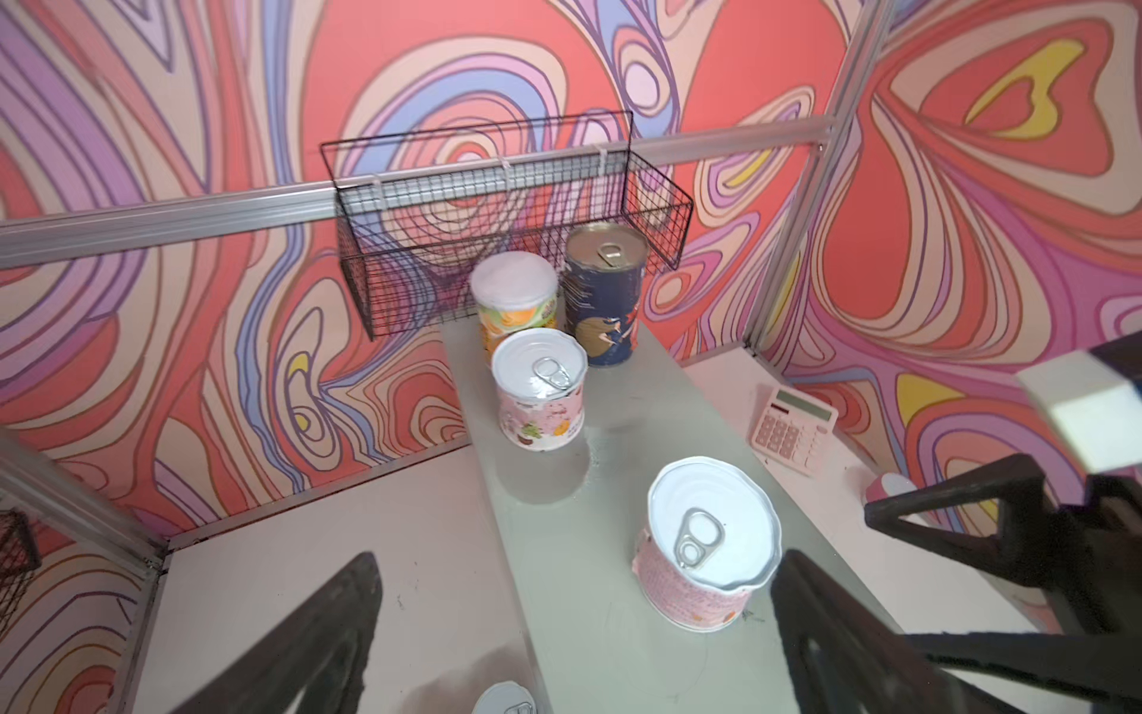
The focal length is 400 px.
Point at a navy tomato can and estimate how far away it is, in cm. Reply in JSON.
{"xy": [608, 249], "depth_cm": 34.7}
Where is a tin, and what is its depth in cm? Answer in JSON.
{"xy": [541, 358], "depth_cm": 32.0}
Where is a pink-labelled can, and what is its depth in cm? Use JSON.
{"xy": [708, 554], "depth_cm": 21.6}
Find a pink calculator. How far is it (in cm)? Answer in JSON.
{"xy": [794, 417], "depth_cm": 77.1}
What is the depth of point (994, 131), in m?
0.515
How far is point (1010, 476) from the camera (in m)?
0.202
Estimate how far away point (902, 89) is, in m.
0.596
